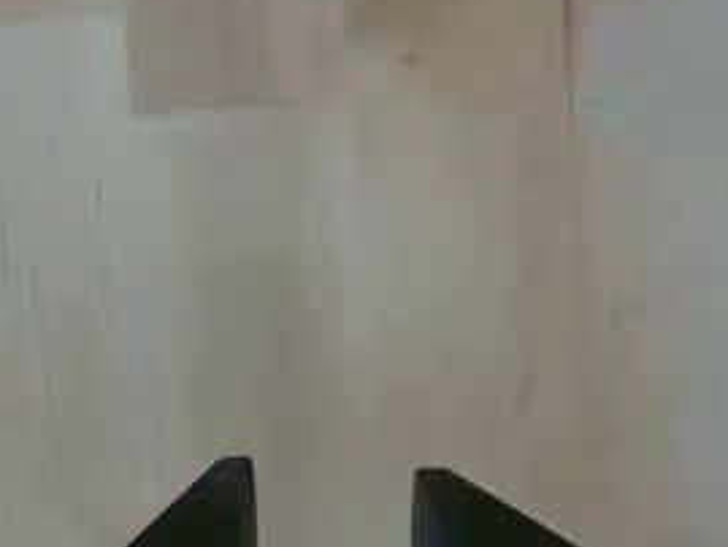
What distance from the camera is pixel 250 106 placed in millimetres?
176

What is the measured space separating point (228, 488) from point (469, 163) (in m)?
0.105

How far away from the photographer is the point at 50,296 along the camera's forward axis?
16.9 cm

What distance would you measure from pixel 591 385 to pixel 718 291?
0.032 meters

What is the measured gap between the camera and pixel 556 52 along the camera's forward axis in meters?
0.184

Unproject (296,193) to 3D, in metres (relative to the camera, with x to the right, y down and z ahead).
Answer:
(-0.014, -0.016, 0.176)

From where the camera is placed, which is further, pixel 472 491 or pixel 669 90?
pixel 669 90

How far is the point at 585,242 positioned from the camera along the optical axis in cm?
18.3

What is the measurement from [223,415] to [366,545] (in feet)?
0.129

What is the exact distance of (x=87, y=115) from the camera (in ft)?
0.562

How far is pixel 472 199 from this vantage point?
181 mm

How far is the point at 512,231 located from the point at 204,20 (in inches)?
2.92

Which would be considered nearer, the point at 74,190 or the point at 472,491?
the point at 472,491

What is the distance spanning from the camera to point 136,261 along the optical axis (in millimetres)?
172

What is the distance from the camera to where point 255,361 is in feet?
0.570

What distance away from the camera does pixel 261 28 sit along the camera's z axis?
17.7 centimetres

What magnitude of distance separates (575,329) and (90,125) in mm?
105

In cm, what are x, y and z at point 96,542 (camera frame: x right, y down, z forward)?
(-5.4, 5.4, 16.8)

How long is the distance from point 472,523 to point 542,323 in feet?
0.322

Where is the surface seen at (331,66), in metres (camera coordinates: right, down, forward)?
(-0.007, -0.041, 0.178)
